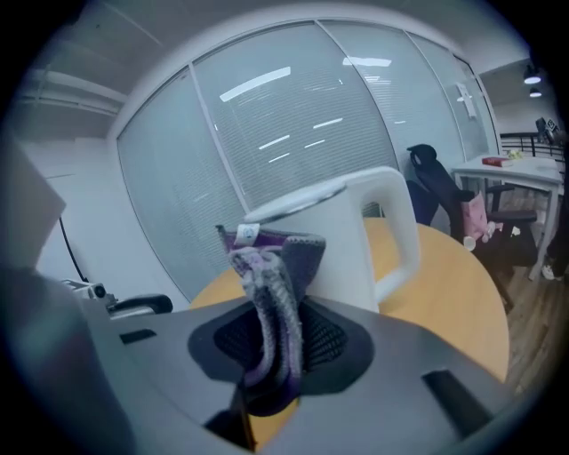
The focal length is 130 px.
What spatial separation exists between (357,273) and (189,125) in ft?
3.934

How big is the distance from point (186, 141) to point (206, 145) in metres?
0.183

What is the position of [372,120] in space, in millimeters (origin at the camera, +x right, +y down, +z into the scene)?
(567, -706, 652)

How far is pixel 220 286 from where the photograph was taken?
56.7 centimetres

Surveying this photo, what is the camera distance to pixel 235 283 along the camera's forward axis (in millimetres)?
549

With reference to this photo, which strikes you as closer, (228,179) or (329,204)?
(329,204)

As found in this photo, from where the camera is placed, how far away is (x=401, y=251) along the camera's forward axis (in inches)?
5.00

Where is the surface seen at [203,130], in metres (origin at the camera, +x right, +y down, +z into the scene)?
(-0.552, -0.653, 0.698)

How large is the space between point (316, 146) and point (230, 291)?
0.884 meters

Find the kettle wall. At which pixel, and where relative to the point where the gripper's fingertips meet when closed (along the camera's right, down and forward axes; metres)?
(342, 241), offset (0.059, -0.041, 0.010)

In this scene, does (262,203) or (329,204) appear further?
(262,203)

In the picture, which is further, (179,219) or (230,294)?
(179,219)

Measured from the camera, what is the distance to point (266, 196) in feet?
2.698

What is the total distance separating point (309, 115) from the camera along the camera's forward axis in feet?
2.196

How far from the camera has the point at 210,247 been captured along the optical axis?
93.4 centimetres

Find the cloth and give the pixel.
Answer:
(268, 276)

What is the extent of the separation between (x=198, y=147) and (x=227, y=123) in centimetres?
24.9

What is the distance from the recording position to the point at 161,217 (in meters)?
0.873

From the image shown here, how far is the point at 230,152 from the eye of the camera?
74.5 centimetres
